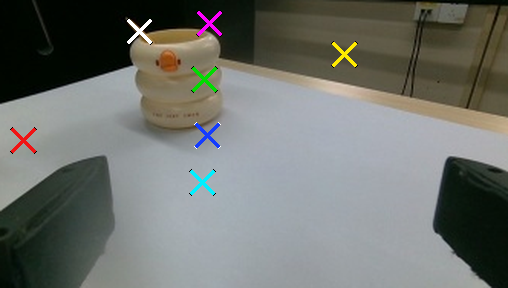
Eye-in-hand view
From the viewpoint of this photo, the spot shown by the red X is 37.8 cm away.
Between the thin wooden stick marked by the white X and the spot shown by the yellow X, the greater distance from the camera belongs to the spot shown by the yellow X.
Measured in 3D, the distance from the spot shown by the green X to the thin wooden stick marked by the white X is 9.5 cm.
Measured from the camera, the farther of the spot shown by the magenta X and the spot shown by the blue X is the spot shown by the magenta X.
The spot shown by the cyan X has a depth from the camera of 29.6 cm.
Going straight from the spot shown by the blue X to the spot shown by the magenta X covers 98.8 cm.
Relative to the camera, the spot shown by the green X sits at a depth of 37.0 cm.
